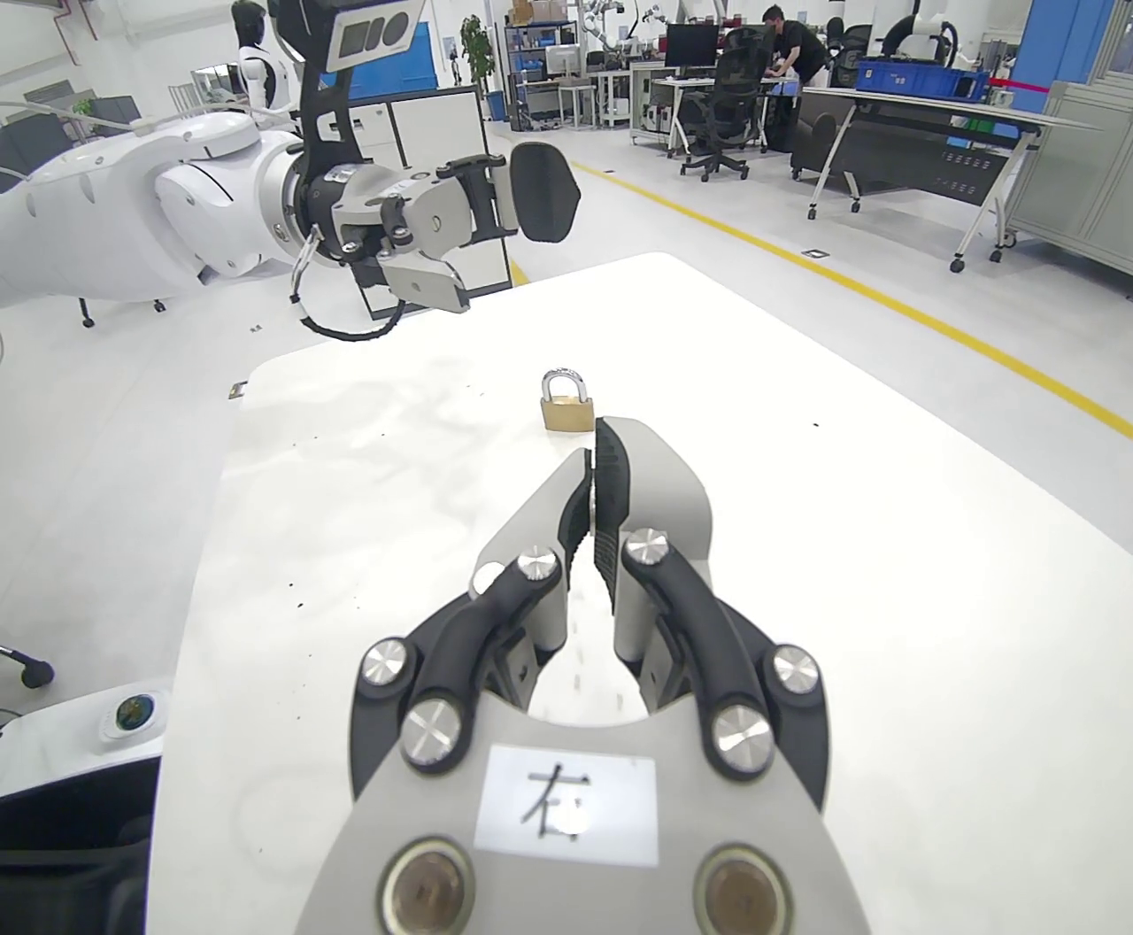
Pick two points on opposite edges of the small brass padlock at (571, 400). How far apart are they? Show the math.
Physical span ≈ 4.5 cm
Edges: (540, 400), (592, 400)
Span in pixels = 592 - 540 = 52 px
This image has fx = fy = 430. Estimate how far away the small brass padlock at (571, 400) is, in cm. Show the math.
Depth = focal length × physical span / span in pixels = 430 × 4.5 / 52 = 37.2 cm
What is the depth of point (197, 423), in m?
1.750
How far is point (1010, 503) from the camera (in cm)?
27.4
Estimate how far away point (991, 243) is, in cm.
219.0
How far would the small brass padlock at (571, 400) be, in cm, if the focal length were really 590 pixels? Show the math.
Depth = focal length × physical span / span in pixels = 590 × 4.5 / 52 = 51.1 cm
